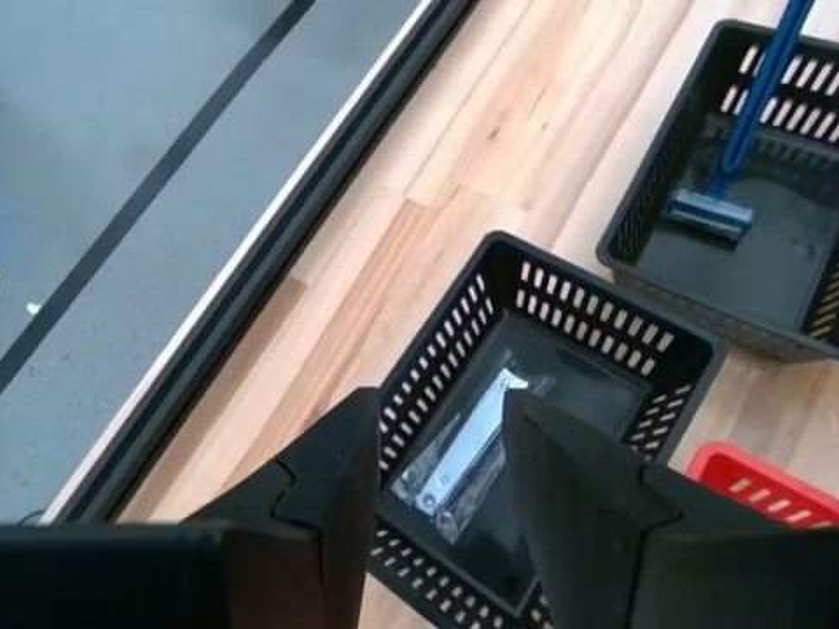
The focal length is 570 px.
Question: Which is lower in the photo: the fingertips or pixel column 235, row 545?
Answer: Pixel column 235, row 545.

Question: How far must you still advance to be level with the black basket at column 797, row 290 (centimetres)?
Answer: 17.4 cm.

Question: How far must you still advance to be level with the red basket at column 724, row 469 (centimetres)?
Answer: 8.8 cm.

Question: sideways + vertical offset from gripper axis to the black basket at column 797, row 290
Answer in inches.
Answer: 7.6 in to the right, 1.0 in down.

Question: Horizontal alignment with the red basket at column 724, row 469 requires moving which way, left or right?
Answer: Right.

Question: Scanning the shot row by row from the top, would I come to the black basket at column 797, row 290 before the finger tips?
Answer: Yes.

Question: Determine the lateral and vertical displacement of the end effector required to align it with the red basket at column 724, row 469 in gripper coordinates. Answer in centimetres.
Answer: 11.7 cm to the right, 7.2 cm down.

